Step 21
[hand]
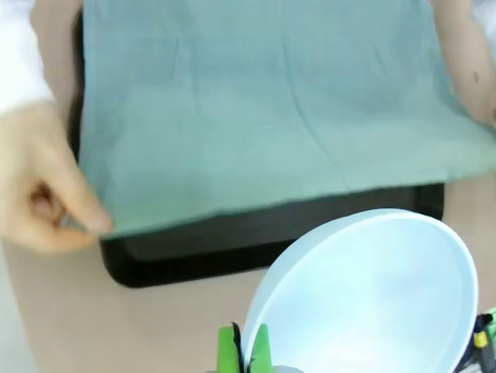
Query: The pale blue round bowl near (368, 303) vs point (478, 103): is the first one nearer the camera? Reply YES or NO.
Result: YES
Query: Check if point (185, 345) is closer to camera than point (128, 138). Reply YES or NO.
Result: NO
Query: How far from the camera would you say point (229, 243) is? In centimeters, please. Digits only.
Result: 40.6
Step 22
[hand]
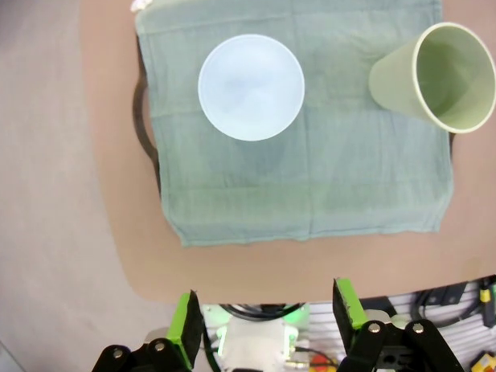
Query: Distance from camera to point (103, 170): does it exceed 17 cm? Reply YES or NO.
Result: YES
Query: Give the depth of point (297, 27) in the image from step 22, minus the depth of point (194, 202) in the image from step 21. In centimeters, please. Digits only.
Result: -6.6
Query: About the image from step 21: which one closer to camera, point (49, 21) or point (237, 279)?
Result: point (49, 21)
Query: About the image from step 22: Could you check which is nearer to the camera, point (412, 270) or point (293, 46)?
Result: point (293, 46)
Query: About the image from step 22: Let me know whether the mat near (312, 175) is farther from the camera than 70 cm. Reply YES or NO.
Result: NO
